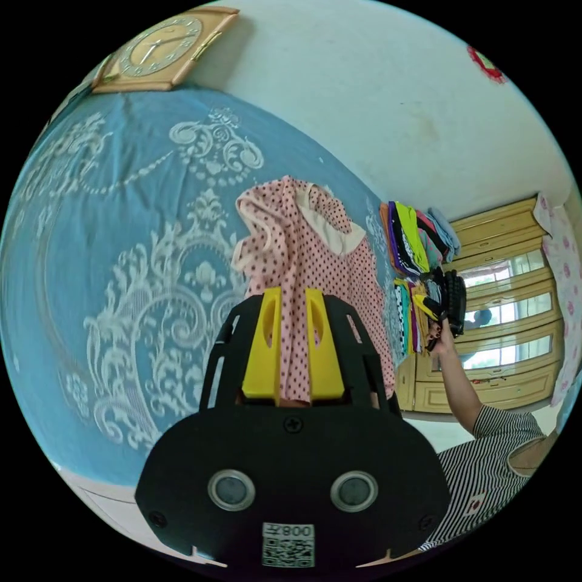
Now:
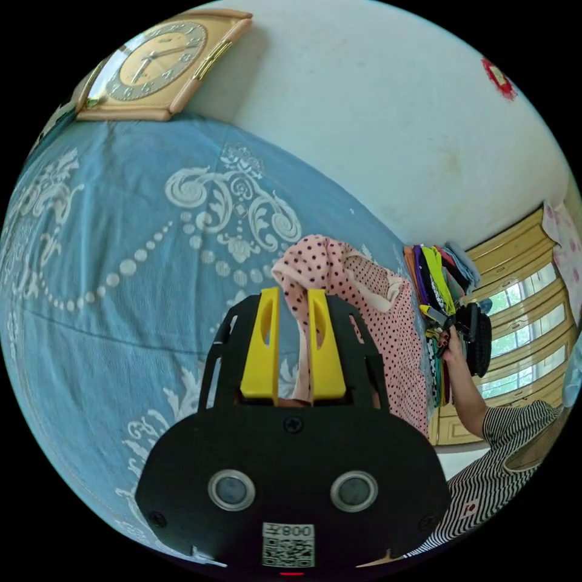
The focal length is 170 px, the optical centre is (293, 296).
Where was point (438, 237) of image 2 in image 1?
[418, 201]
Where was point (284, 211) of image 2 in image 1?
[251, 150]
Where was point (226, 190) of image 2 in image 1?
[209, 134]
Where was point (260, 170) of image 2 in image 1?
[238, 123]
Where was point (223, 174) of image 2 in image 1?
[209, 125]
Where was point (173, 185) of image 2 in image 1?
[174, 131]
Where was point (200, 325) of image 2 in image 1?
[181, 201]
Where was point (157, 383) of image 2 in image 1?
[148, 227]
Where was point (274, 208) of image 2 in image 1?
[244, 147]
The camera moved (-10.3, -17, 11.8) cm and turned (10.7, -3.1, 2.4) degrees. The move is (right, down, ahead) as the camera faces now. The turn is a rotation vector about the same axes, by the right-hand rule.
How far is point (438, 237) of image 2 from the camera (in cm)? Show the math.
In image 1: (418, 201)
Lens distortion: too large to triangulate
Depth ≈ 113.4 cm
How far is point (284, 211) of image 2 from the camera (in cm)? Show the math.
In image 1: (251, 150)
Lens distortion: too large to triangulate
Depth ≈ 38.0 cm
